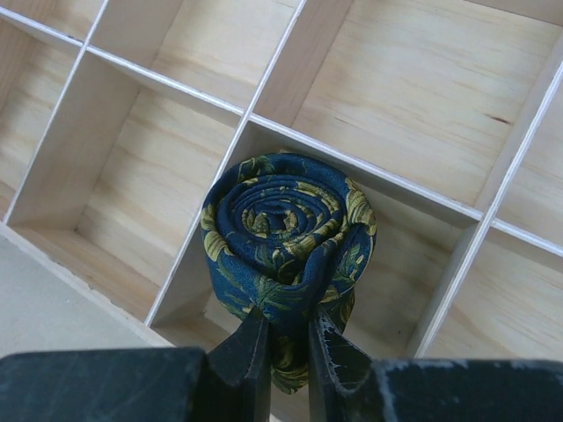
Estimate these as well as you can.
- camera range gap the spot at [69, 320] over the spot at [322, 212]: 4.1 inches
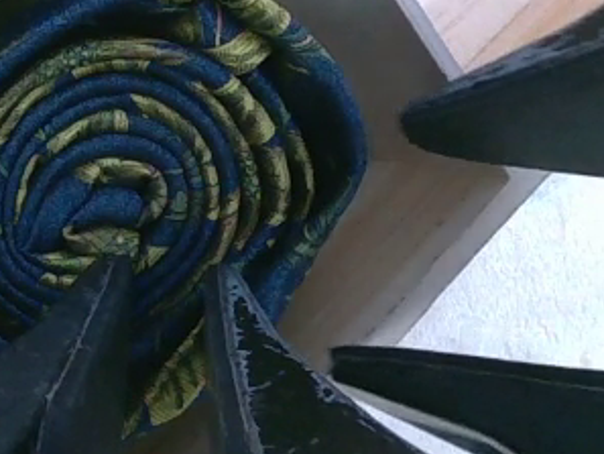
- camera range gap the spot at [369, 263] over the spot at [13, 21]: 2.2 inches
